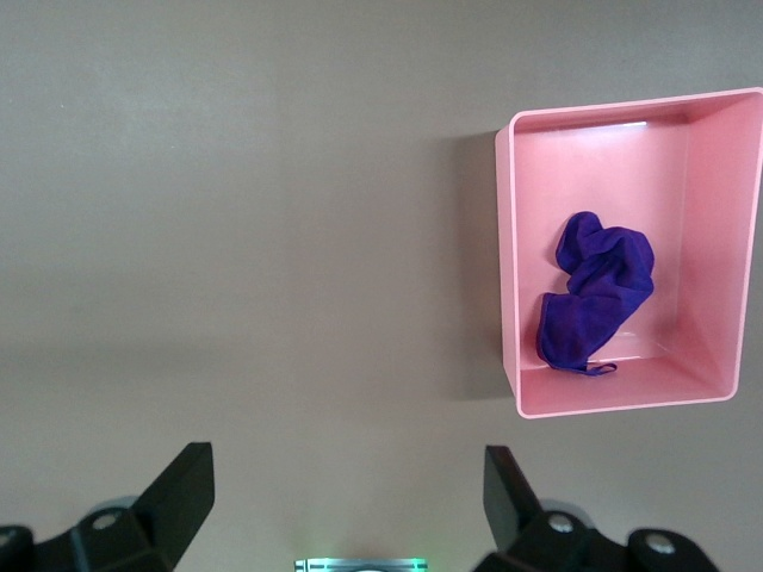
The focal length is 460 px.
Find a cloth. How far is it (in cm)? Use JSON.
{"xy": [608, 262], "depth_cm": 52.8}
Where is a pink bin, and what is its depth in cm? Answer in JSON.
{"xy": [665, 169], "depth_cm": 53.7}
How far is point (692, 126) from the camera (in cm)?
52.2
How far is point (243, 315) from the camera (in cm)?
58.4
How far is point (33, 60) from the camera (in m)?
0.508
